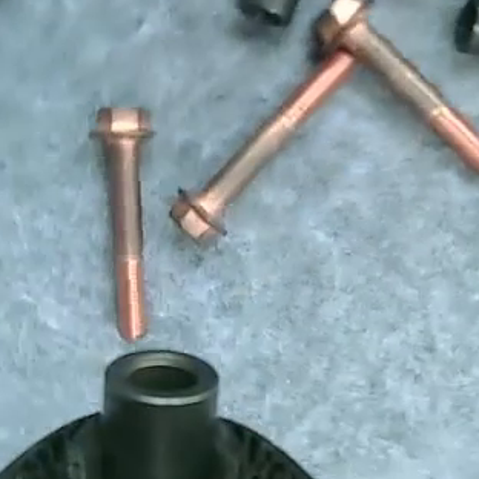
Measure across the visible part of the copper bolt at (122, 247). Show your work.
Actual span ≈ 7.4 cm
Edges: (122, 108), (122, 335)
Apparent span = 335 − 108 = 227 px
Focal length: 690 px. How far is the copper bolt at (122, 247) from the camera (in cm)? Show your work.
Distance from the camera = focal length × actual span ÷ apparent span = 690 × 7.4 ÷ 227 = 22.5 cm
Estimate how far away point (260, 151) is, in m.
0.217
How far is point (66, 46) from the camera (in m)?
0.220
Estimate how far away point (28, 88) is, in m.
0.223
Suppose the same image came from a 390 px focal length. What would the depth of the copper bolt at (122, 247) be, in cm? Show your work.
Distance from the camera = focal length × actual span ÷ apparent span = 390 × 7.4 ÷ 227 = 12.7 cm
